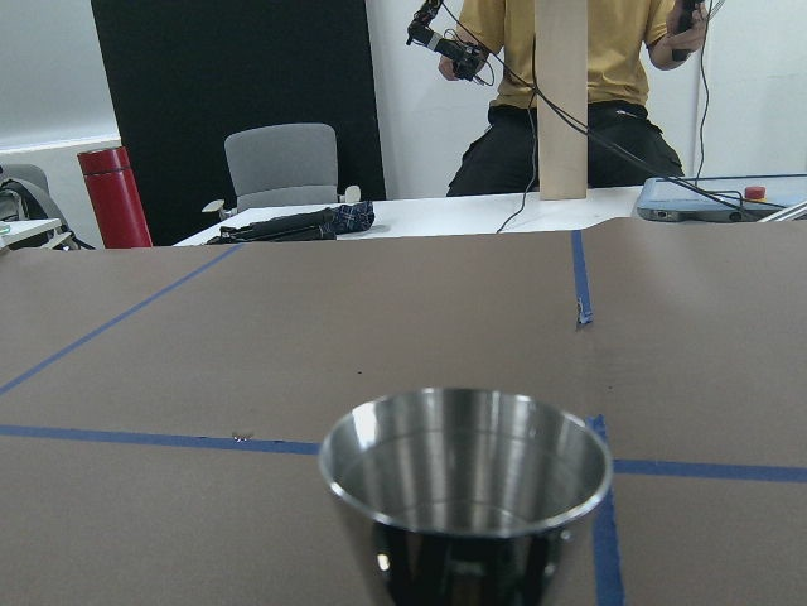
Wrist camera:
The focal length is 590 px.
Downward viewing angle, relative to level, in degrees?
22°.

